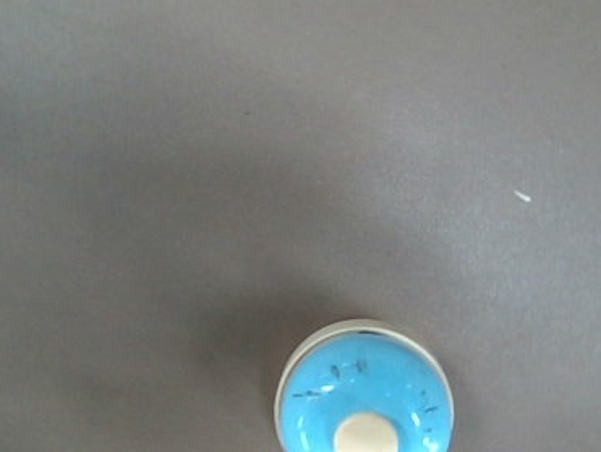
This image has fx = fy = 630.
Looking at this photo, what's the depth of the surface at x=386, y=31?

0.226 meters

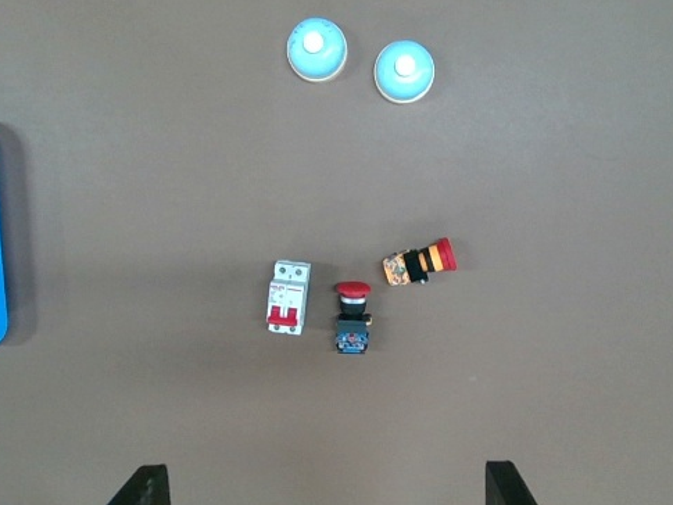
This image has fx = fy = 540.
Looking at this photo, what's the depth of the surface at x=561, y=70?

0.569 meters

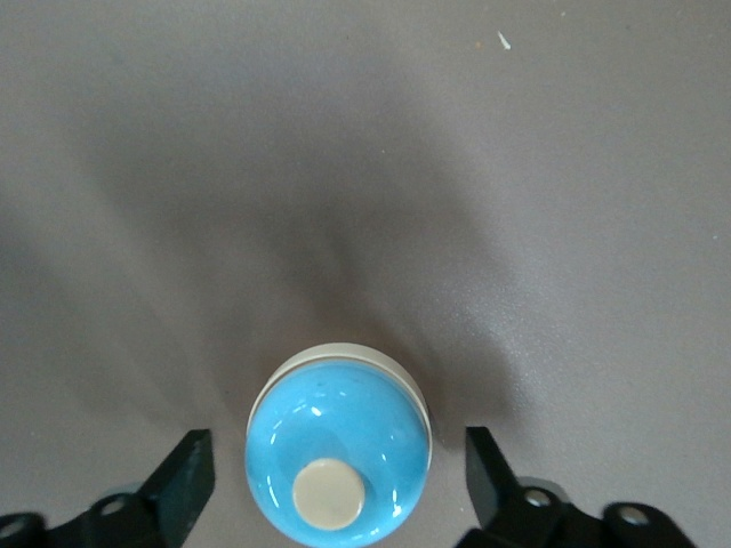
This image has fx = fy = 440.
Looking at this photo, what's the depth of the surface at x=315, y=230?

0.152 meters

